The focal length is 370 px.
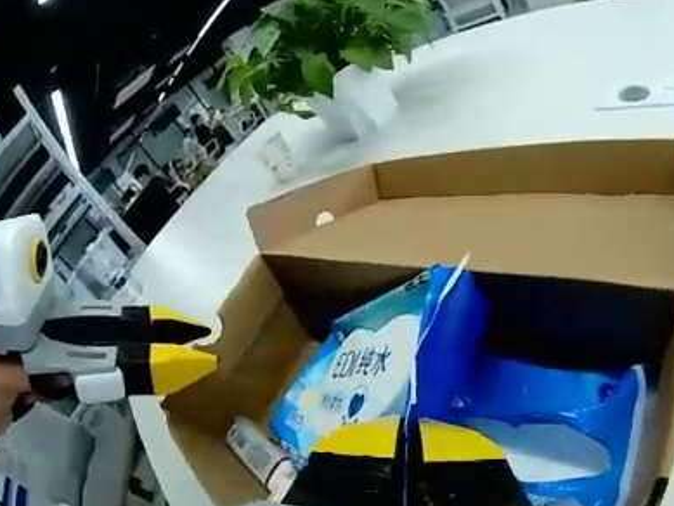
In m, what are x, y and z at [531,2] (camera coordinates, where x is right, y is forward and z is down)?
(1.439, 2.112, -2.032)

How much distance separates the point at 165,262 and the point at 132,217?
1.741m

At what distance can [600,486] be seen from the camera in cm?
8.0

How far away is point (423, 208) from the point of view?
291 mm

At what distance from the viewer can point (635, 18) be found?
0.394 metres

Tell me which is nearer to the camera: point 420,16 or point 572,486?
point 572,486

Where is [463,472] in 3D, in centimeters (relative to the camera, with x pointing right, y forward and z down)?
(2.7, 7.2, 5.2)

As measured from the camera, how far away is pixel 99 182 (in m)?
5.165

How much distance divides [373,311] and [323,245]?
0.094m

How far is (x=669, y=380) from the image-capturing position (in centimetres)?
7.3

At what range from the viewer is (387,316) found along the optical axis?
0.174 m

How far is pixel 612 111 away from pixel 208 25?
20.746 ft

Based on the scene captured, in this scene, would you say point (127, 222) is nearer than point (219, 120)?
Yes

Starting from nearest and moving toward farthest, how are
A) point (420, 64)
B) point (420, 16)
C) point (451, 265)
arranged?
point (451, 265) → point (420, 16) → point (420, 64)

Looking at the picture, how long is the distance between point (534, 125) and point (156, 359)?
1.370 feet

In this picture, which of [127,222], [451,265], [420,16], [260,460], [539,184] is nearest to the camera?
[451,265]

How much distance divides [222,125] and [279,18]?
5.665 meters

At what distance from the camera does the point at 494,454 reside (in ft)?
0.254

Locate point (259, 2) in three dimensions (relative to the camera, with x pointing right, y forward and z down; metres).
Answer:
(-1.510, 4.988, -4.099)

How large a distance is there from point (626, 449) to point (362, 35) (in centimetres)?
59.0

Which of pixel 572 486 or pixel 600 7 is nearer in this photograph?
pixel 572 486

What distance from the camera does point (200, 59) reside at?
5.465m

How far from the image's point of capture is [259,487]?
0.683ft
